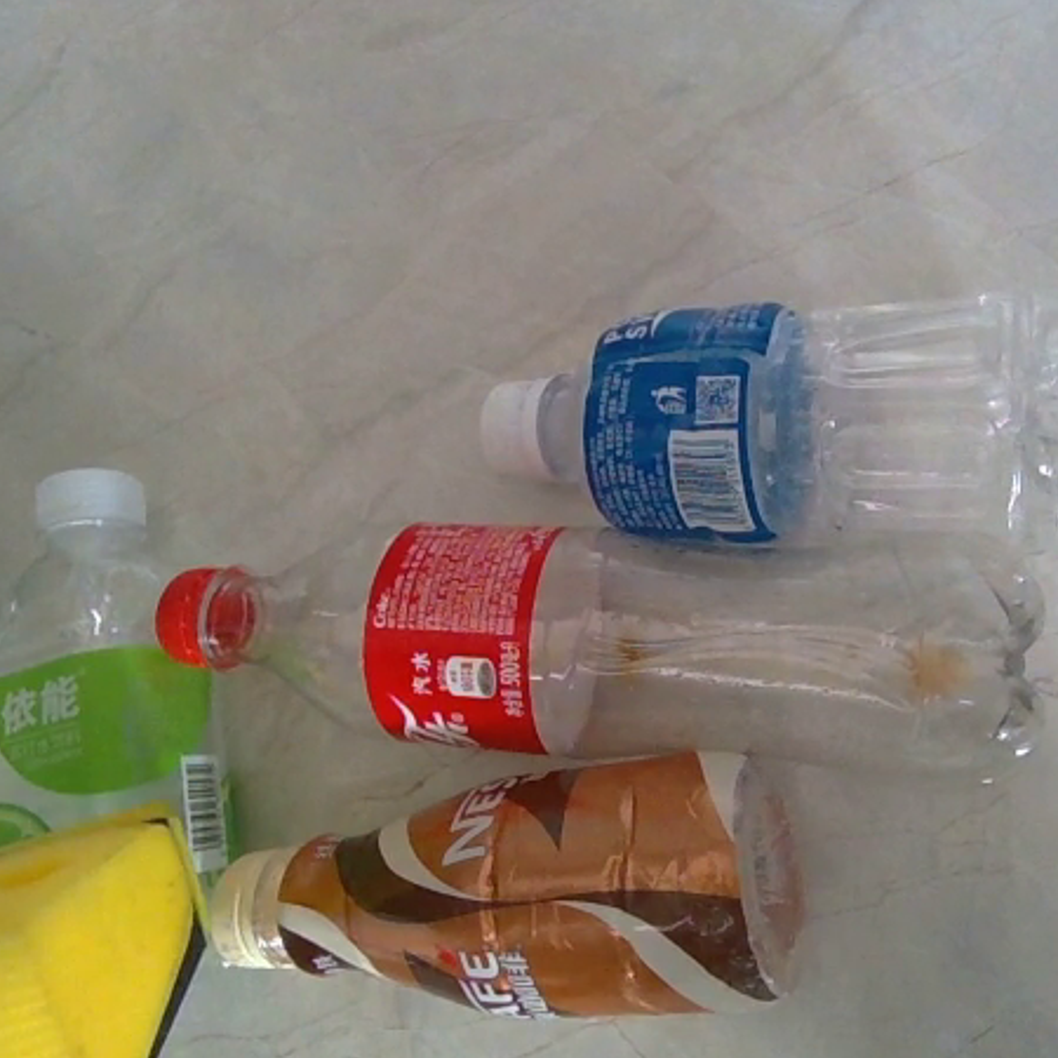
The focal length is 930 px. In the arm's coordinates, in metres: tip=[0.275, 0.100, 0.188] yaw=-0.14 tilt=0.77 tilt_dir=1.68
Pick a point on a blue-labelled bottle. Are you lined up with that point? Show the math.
Blue-labelled bottle: at (746, 424)
Where the gripper would land, going straight down: (776, 819)
Error right in the image ≈ 0.000 m
Error up in the image ≈ 0.091 m
Image right, in the arm's axes = (cos(yaw), sin(yaw)) = (cos(-0.14), sin(-0.14)) = (0.990, -0.140)
Image up, in the arm's axes = (-sin(yaw), cos(yaw)) = (0.140, 0.990)
Move = error right × image right + error up × image up = 0.000 × (0.990, -0.140) + 0.091 × (0.140, 0.990) = (0.013, 0.090) m
New position = tip + move = (0.275, 0.100) + (0.013, 0.090) = (0.288, 0.190) m
Length of the move = √(0.013² + 0.090²) = 0.091 m
Lined up (within 0.02 m)? 0.091 ≥ 0.02, so no
